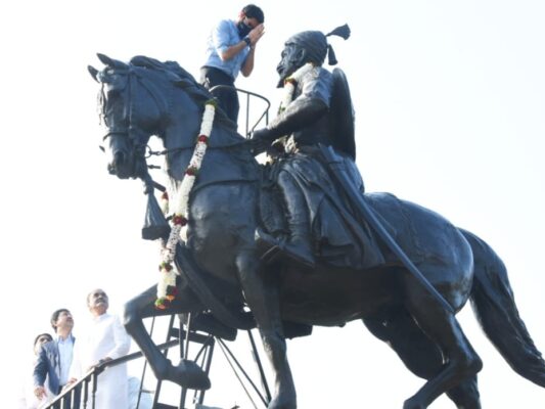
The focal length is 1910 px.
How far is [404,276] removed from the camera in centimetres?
1744

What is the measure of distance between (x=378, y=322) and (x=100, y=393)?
278 centimetres

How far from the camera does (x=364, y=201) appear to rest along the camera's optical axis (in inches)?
685

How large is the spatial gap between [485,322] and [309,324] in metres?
1.79

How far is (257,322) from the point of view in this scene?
55.4ft

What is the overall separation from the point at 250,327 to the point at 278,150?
1.76 meters

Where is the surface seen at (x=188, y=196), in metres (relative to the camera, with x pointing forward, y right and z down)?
(17.11, -0.75, -0.07)

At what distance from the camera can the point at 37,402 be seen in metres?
19.2

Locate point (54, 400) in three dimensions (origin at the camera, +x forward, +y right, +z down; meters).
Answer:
(17.96, -2.05, 1.85)

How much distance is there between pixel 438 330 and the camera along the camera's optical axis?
17.4 metres

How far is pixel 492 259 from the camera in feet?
61.0

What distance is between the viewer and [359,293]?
1743 centimetres

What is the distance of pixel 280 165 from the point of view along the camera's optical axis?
17.5m

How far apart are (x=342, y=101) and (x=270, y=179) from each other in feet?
3.95

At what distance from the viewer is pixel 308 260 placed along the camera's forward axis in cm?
1677

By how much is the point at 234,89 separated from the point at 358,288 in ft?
8.07

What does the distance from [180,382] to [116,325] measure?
7.19 feet

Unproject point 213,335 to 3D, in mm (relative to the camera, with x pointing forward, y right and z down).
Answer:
(17919, -557, 1235)
